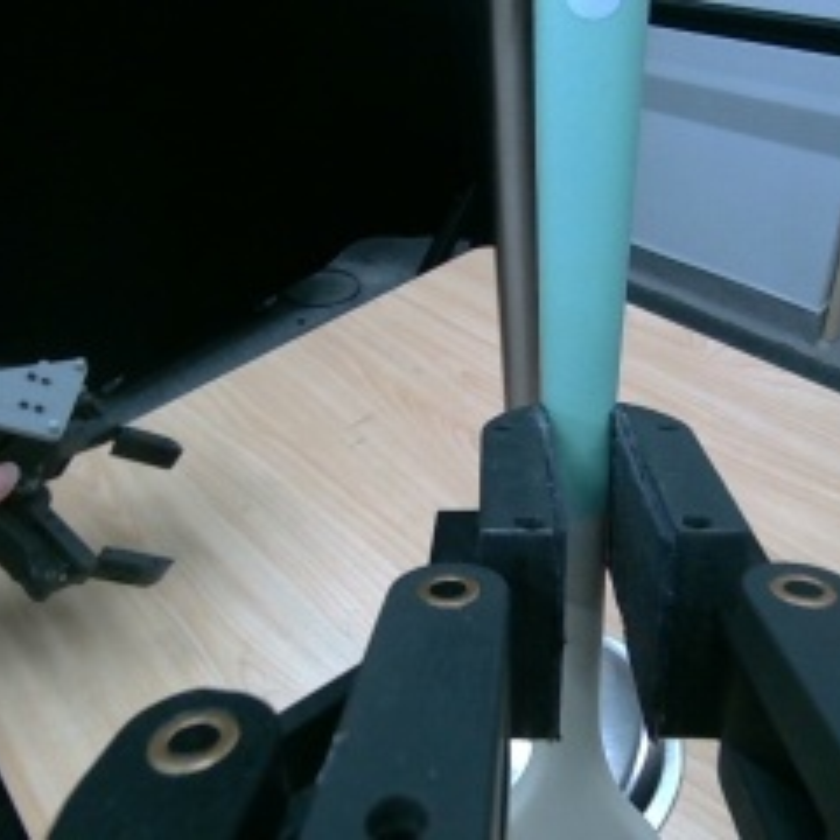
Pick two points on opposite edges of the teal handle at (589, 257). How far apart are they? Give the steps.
Real span: about 1.0 cm
Edge pixels: (540, 257), (628, 257)
Span in the image = 628 - 540 = 88 px
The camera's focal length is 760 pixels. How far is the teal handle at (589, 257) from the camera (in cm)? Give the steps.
Depth = focal length * real span / span in the image = 760 * 1.0 / 88 = 8.6 cm
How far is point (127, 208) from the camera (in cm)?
149.3
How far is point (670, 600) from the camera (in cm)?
7.7
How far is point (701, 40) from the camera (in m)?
1.545
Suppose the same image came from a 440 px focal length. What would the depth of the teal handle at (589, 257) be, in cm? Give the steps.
Depth = focal length * real span / span in the image = 440 * 1.0 / 88 = 5.0 cm
